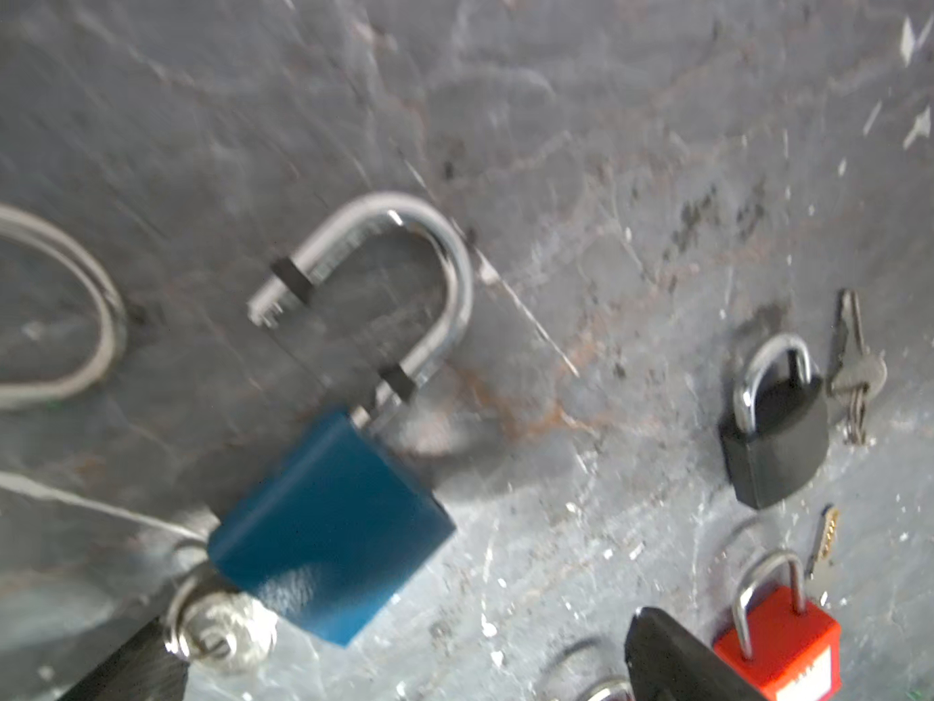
Q: If y grows downward from the top of the photo, does the blue padlock @ [339, 526] have a bigger y than the key @ [858, 382]? Format: JSON
A: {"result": "yes"}
Q: If depth is the z coordinate along the optical axis, pointing away from the lens, is the depth of the small black padlock @ [777, 427] higher than that of the blue padlock @ [339, 526]? Format: JSON
A: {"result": "yes"}
Q: Consider two statements: the key @ [858, 382] is to the right of the blue padlock @ [339, 526], and the key @ [858, 382] is to the left of the blue padlock @ [339, 526]. Which statement fails, the second claim or the first claim? Format: JSON
A: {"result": "the second claim"}
Q: Answer false or true: in the wrist camera view, the gripper is to the right of the key @ [858, 382]. Format: JSON
A: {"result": "false"}
Q: To put a marker next to the blue padlock @ [339, 526] on the side farthest from the small black padlock @ [777, 427], should it go on the right or left of the blue padlock @ [339, 526] in the photo? Format: JSON
A: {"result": "left"}
